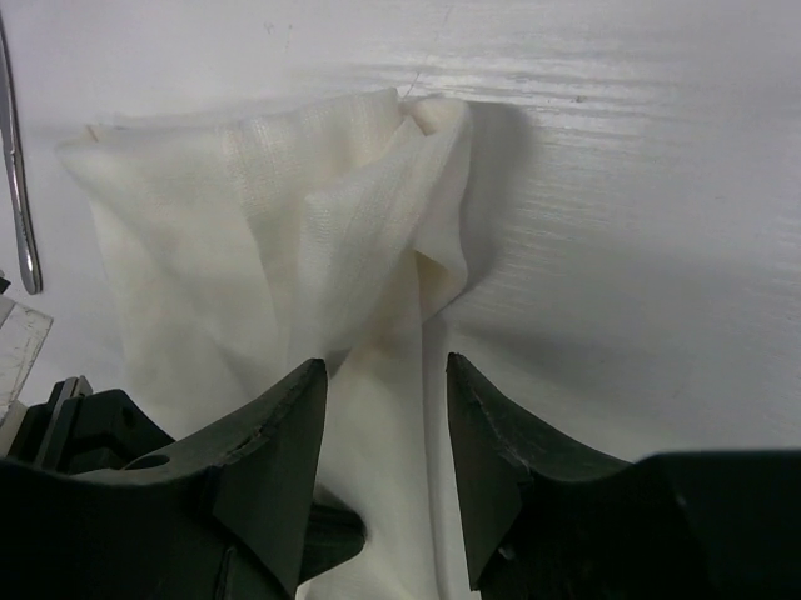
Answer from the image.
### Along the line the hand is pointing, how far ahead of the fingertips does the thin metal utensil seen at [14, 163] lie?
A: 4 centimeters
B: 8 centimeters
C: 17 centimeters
C

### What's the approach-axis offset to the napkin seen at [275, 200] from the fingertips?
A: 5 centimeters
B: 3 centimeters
A

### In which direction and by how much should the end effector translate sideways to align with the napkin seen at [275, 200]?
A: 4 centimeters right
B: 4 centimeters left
B

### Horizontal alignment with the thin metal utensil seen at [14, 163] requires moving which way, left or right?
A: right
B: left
B

